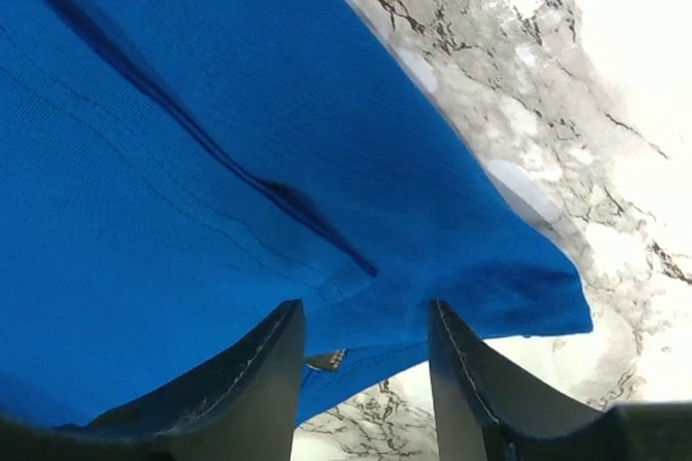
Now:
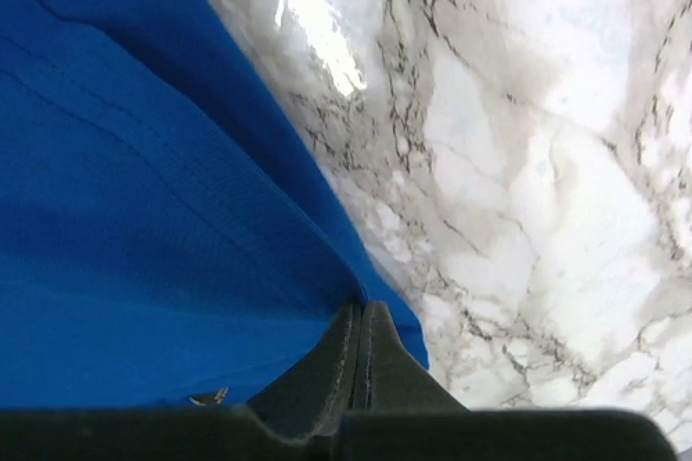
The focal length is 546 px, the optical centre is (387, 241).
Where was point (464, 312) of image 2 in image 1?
[652, 246]
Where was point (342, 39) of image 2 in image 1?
out of view
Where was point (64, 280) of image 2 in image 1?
[140, 231]
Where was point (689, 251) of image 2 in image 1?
out of view
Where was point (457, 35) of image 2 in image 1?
out of view
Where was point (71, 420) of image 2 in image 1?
on the gripper
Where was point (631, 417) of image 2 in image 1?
on the gripper
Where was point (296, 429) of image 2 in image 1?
on the gripper
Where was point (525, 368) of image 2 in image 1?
out of view
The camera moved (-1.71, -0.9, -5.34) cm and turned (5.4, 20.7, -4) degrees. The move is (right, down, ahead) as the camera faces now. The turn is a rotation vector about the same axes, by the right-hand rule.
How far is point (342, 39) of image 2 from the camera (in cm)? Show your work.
In image 1: out of view, so can't triangulate
Depth by eye: about 15.6 cm
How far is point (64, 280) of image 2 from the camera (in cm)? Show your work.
In image 1: (140, 231)
Lens distortion: small
Corrected for the turn = (140, 231) rotated by (-5.4, -20.7, 4) degrees = (-160, 257)
Parallax in x = -160 - 64 = -224 px
Pixels from centre = -160 - 387 = -547 px
Depth = (focal length * move right - pixels from centre * move ahead) / parallax = (546 * (-1.71) - (-547) * (-5.34)) / (-224) = (-933.66 - 2920.98) / (-224) = -3854.64 / (-224) = 17.2 cm
